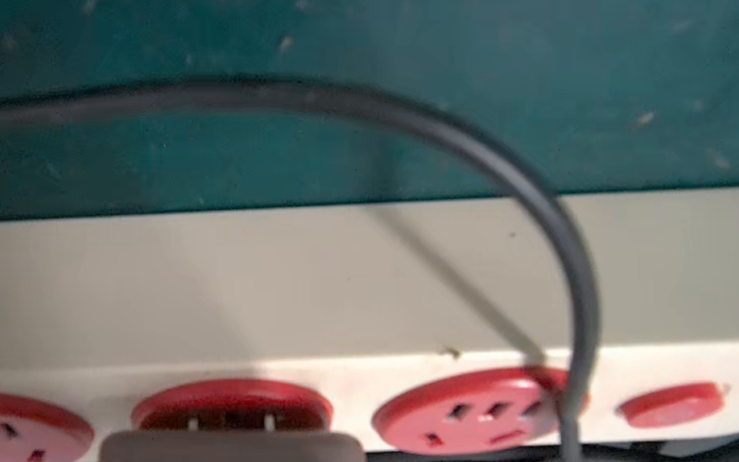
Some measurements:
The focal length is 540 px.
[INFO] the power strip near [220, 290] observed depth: 76 mm.
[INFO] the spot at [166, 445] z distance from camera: 73 mm.
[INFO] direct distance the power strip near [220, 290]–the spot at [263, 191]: 15 mm.
